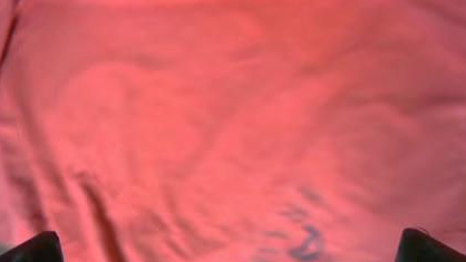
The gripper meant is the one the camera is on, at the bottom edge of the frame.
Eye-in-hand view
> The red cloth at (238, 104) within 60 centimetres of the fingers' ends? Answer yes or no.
yes
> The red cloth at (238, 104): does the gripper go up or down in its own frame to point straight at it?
down
